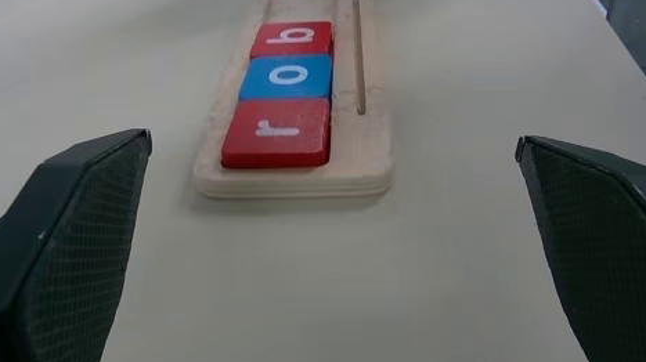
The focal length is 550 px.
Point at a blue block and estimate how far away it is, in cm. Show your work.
Pixel: (300, 76)
Endpoints: (244, 78), (331, 75)
Span in the image = √((331 − 244)² + (78 − 75)²) = 87 px
Physical span ≈ 3.2 cm
Depth = focal length × physical span / span in the image = 550 × 3.2 / 87 = 20.2 cm
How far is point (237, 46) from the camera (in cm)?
23.7
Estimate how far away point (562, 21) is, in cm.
24.1
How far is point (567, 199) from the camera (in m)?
0.086
